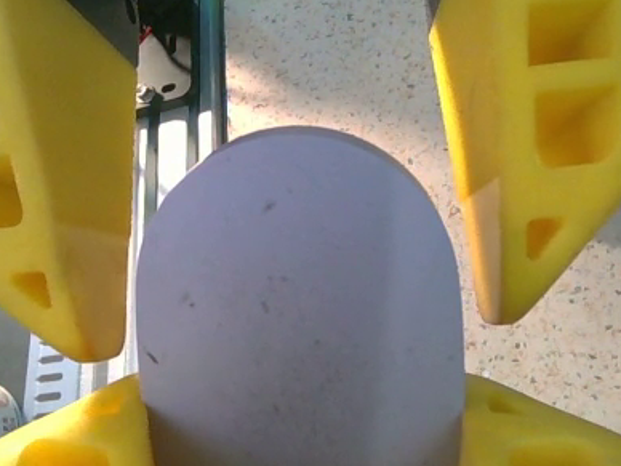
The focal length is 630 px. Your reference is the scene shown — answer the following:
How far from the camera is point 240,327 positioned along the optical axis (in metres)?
0.074

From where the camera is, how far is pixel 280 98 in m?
0.387

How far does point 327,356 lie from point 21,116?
0.051 meters

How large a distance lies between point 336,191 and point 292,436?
0.095 feet

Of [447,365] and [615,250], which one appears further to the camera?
[615,250]

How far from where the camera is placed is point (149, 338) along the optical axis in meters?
0.077

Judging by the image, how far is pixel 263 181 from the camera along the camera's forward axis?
0.073 m

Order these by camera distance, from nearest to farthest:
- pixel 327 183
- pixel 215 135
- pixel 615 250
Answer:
pixel 327 183, pixel 615 250, pixel 215 135

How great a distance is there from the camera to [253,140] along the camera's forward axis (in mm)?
72

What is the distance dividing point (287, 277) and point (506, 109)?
0.035 m

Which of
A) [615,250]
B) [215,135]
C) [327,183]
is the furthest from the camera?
[215,135]

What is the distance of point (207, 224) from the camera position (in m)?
0.074

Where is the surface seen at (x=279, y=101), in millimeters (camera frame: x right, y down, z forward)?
(-20, -82, 386)

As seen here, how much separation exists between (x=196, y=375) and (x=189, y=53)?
37.8 centimetres

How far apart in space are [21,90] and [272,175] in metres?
0.036

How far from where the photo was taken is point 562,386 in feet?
0.942

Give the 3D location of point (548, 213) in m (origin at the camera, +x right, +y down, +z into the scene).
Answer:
(0.031, -0.003, 0.083)

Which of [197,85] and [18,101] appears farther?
[197,85]

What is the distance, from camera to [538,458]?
71 millimetres

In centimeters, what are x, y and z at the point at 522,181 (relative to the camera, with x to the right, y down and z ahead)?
(2.8, -0.7, 8.2)

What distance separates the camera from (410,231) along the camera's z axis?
73mm

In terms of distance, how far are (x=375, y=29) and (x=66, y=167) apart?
323mm
